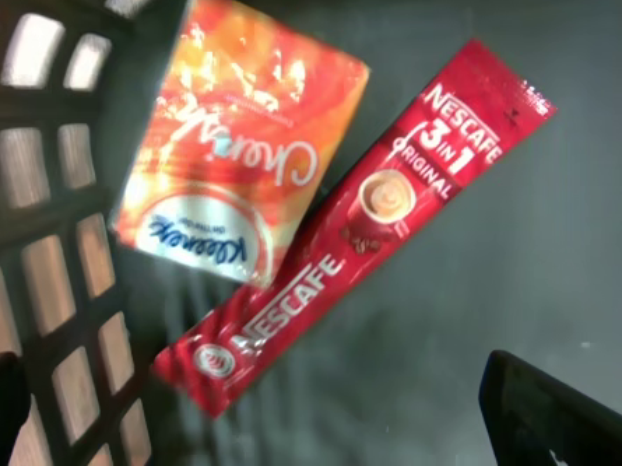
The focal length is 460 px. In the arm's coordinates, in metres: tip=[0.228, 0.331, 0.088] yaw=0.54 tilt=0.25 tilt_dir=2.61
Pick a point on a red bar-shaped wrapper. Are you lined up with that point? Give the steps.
Red bar-shaped wrapper: at (480, 109)
Spot straight below the gripper: (270, 288)
Error right in the picture ≈ 0.062 m
Error up in the picture ≈ 0.055 m
Picture right, in the arm's axes = (cos(yaw), sin(yaw)) = (cos(0.54), sin(0.54)) = (0.858, 0.514)
Picture up, in the arm's axes = (-sin(yaw), cos(yaw)) = (-0.514, 0.858)
Move = error right × picture right + error up × picture up = 0.062 × (0.858, 0.514) + 0.055 × (-0.514, 0.858) = (0.025, 0.079) m
New position = tip + move = (0.228, 0.331) + (0.025, 0.079) = (0.253, 0.410) m
Distance to move = √(0.025² + 0.079²) = 0.083 m
Lined up (within 0.02 m)? 0.083 ≥ 0.02, so no
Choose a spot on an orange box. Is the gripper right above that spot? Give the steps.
Orange box: at (262, 88)
Spot straight below the gripper: (270, 288)
Error right in the picture ≈ -0.003 m
Error up in the picture ≈ 0.060 m
Picture right, in the arm's axes = (cos(yaw), sin(yaw)) = (cos(0.54), sin(0.54)) = (0.858, 0.514)
Picture up, in the arm's axes = (-sin(yaw), cos(yaw)) = (-0.514, 0.858)
Move = error right × picture right + error up × picture up = -0.003 × (0.858, 0.514) + 0.060 × (-0.514, 0.858) = (-0.033, 0.050) m
New position = tip + move = (0.228, 0.331) + (-0.033, 0.050) = (0.195, 0.381) m
Distance to move = √((-0.033)² + 0.050²) = 0.060 m
Lined up (within 0.02 m)? 0.060 ≥ 0.02, so no
